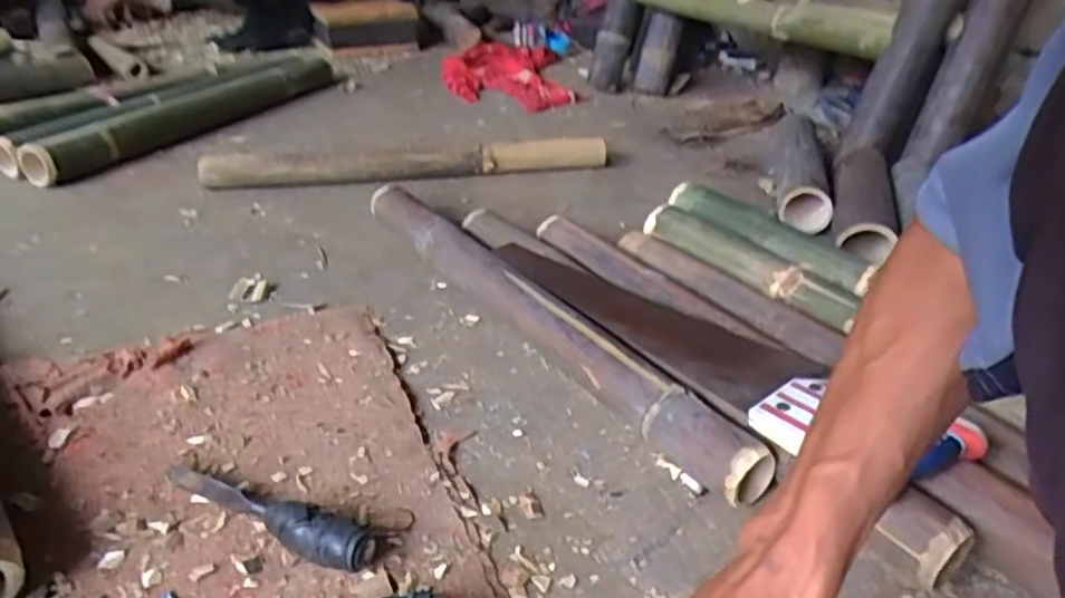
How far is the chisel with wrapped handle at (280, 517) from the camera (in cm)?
59.9
